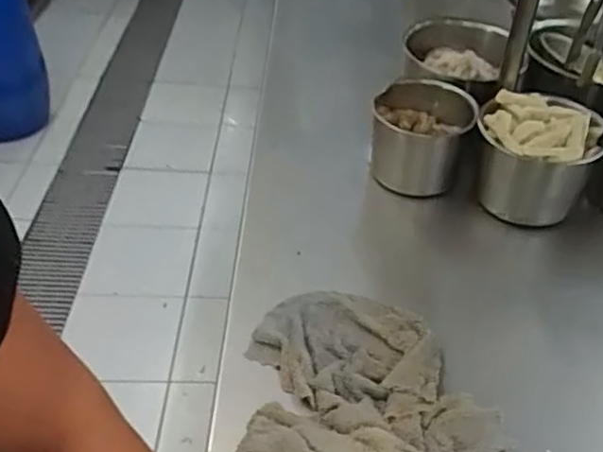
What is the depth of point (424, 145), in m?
0.737
